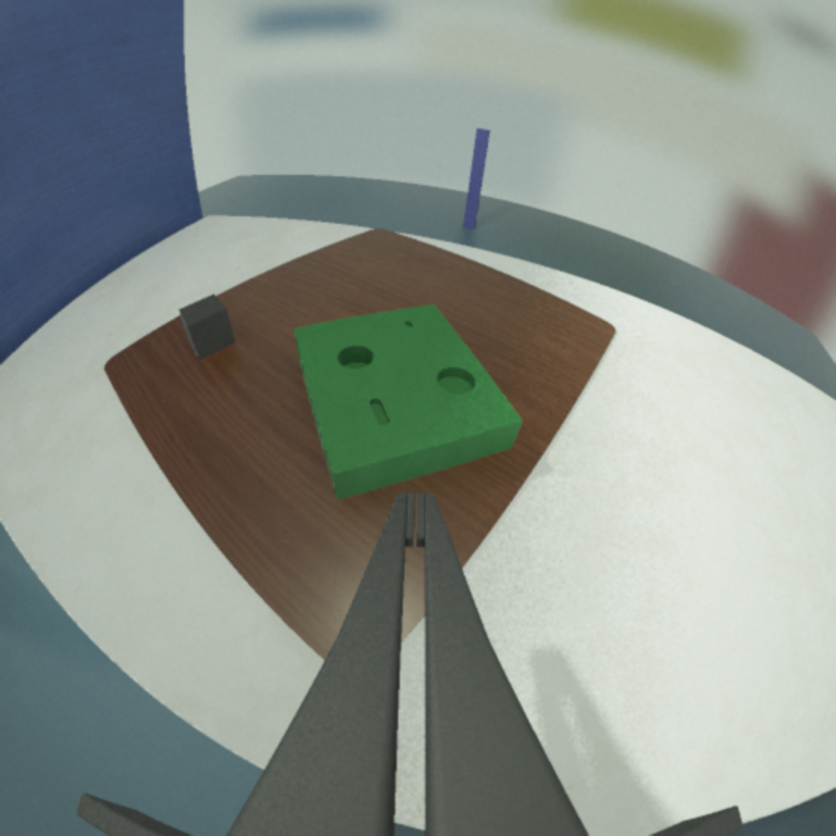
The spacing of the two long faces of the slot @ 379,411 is 7 mm.
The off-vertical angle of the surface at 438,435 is 89°.
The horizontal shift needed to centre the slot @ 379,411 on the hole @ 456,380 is 53 mm.
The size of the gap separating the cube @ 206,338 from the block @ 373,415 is 62 mm.
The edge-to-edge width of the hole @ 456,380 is 24 mm.
